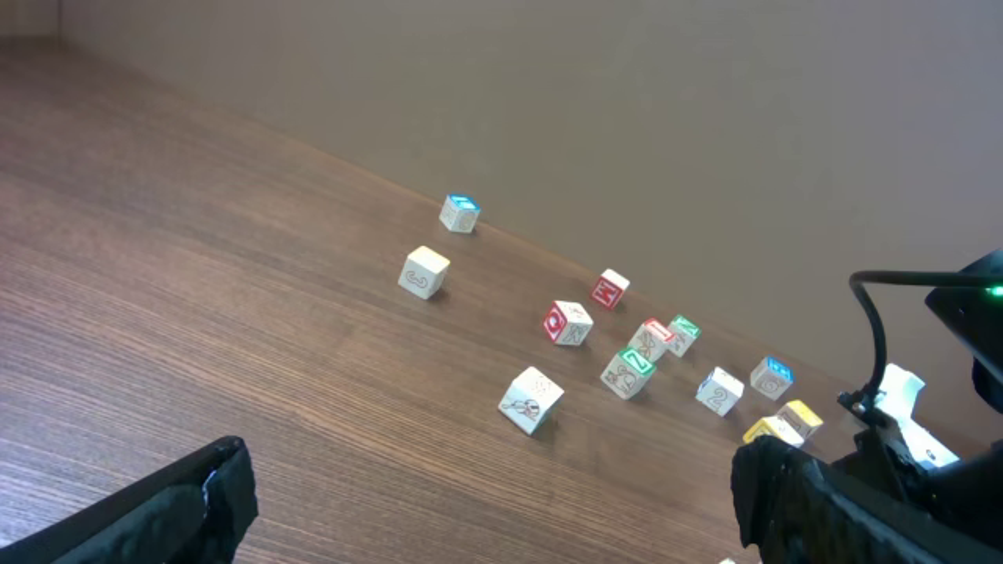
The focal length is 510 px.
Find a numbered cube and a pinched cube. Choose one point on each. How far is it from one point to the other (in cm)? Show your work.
Numbered cube: at (535, 394), depth ≈ 34.7 cm
Pinched cube: at (566, 321), depth ≈ 45.2 cm
Offset across the image ≈ 5.3 cm
Depth offset = 45.2 - 34.7 = 10.5 cm
Total distance = √(offset across the image² + depth offset²) = √(5.3² + 10.5²) = 11.8 cm
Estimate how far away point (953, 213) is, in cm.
56.0
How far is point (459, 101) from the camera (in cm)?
56.1
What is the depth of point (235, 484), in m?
0.09
